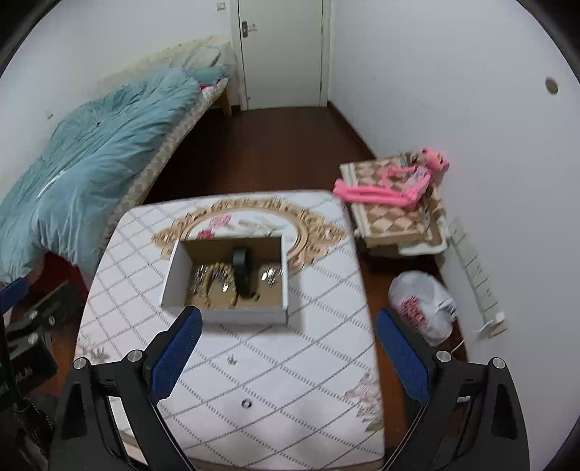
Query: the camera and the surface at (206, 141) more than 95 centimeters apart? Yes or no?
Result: yes
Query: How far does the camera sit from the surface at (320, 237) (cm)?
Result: It's about 42.4 centimeters away.
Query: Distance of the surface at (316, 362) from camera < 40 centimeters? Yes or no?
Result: yes
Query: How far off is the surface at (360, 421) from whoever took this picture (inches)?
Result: Somewhere near 9.0 inches.
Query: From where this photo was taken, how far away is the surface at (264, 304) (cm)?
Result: It's 34.5 centimeters away.
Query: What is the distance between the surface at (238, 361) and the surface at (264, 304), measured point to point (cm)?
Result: It's about 10.0 centimeters.
